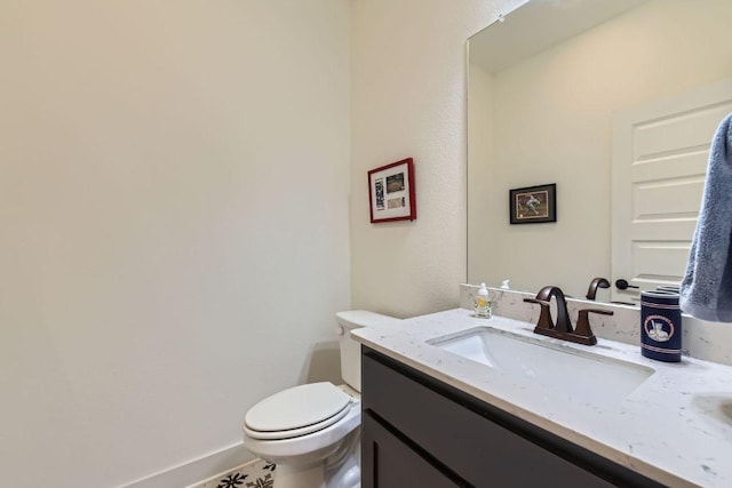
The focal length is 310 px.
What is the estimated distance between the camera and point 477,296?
112cm

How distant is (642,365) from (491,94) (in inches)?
38.0

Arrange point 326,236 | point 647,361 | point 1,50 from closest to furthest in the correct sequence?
1. point 647,361
2. point 1,50
3. point 326,236

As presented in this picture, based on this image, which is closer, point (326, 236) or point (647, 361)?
point (647, 361)

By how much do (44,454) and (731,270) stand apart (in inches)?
77.9

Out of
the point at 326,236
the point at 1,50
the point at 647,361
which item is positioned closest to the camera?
the point at 647,361

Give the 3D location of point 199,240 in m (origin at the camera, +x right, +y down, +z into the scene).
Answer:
(-0.74, -0.02, 1.38)

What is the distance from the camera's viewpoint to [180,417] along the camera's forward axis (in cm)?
135

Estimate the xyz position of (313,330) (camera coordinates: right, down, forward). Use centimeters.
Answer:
(-28, 47, 170)

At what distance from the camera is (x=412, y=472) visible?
2.31 ft

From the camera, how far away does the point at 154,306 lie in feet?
4.26

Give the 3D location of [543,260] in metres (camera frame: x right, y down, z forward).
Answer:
(0.58, 0.05, 1.03)

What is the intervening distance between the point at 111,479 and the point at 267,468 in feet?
1.97

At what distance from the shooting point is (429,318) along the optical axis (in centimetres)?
108

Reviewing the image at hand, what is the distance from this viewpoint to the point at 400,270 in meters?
1.49

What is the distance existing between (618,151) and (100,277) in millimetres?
1782

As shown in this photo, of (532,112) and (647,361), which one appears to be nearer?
(647,361)

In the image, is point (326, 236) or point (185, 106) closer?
point (185, 106)

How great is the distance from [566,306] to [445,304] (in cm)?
48

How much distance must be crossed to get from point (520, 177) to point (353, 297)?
3.59 ft

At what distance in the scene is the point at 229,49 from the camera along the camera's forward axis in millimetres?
1441

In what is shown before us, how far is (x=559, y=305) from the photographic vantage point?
0.85 m

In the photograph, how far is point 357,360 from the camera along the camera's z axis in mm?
1405
